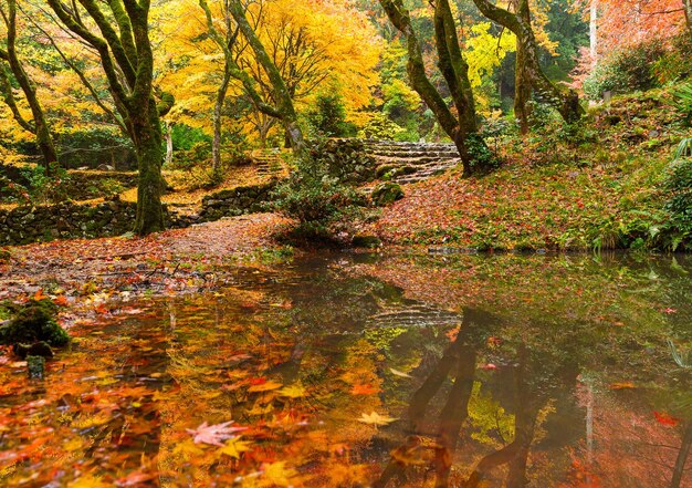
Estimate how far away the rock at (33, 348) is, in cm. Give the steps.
Edge pixels: (12, 349), (52, 350)
Physical size ≈ 24.1 cm
Size in the image = √((52 - 12)² + (350 - 349)²) = 40 px
Focal length ≈ 400 px
Distance = focal length × physical size / size in the image = 400 × 24.1 / 40 = 241.0 cm
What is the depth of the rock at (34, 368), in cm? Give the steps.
Edge pixels: (36, 355), (36, 378)
Physical size ≈ 12.2 cm
Size in the image = 378 - 355 = 23 px
Distance = focal length × physical size / size in the image = 400 × 12.2 / 23 = 212.2 cm
